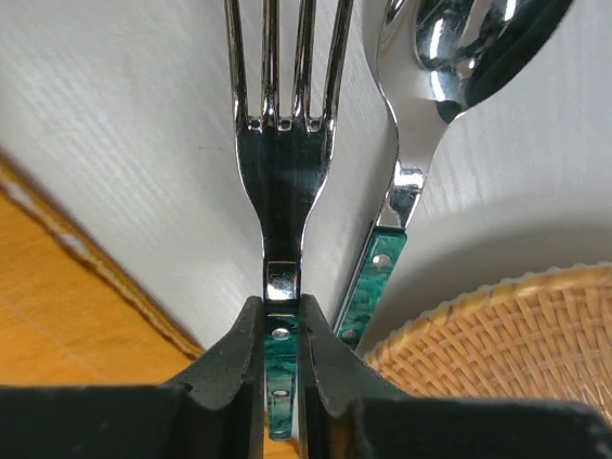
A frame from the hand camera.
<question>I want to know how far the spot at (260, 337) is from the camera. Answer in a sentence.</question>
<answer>From the viewpoint of this photo, the spot at (260, 337) is 10.5 cm away.</answer>
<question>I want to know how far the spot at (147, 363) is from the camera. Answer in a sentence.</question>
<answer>From the viewpoint of this photo, the spot at (147, 363) is 19.6 cm away.</answer>
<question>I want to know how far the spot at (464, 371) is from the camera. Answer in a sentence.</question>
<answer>From the viewpoint of this photo, the spot at (464, 371) is 20.7 cm away.</answer>
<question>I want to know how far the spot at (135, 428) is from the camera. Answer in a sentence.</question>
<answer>From the viewpoint of this photo, the spot at (135, 428) is 3.1 cm away.</answer>
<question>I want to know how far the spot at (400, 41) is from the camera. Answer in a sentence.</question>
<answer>From the viewpoint of this photo, the spot at (400, 41) is 10.7 cm away.</answer>
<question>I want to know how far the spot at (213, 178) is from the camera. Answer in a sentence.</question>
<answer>From the viewpoint of this photo, the spot at (213, 178) is 13.9 cm away.</answer>
